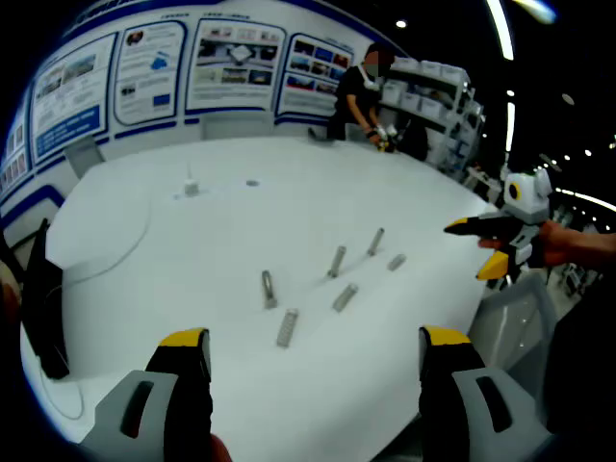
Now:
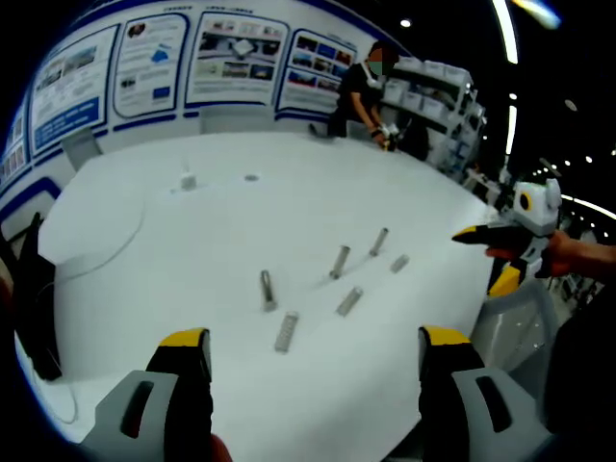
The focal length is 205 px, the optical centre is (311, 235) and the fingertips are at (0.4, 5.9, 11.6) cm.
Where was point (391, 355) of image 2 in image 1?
[391, 355]
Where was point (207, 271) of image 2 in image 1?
[210, 273]
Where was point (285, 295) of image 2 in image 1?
[285, 294]
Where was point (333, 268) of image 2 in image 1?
[331, 267]
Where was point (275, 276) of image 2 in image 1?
[276, 276]
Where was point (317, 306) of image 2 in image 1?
[316, 304]
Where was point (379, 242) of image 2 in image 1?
[376, 241]
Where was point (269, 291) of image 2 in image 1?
[270, 290]
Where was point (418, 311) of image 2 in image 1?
[417, 309]
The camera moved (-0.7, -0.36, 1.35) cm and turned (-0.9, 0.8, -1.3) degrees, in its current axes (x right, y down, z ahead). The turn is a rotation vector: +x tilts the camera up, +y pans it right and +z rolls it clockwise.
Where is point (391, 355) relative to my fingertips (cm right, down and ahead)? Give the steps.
In image 1: (391, 355)
Lens distortion: too large to triangulate
Depth ~ 21.7 cm
Right of the camera ~ 10.4 cm
Down from the camera ~ 15.6 cm
Offset = (right, down, depth) - fingertips = (10.4, 15.6, 21.7) - (0.4, 5.9, 11.6) = (10.0, 9.7, 10.1) cm
Between the fingers? no
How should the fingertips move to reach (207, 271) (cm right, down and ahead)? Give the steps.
In image 1: (210, 273)
Lens distortion: small
With the camera's turn undone = (210, 273) rotated by (0.9, -0.8, 1.3) degrees = (206, 268)
Shift in y = 268 - 271 = -3 px, too small to triangulate
Depth ~ 26.1 cm
Right of the camera ~ -14.7 cm
Down from the camera ~ 5.2 cm
Offset = (right, down, depth) - fingertips = (-14.7, 5.2, 26.1) - (0.4, 5.9, 11.6) = (-15.1, -0.7, 14.5) cm
Between the fingers? no
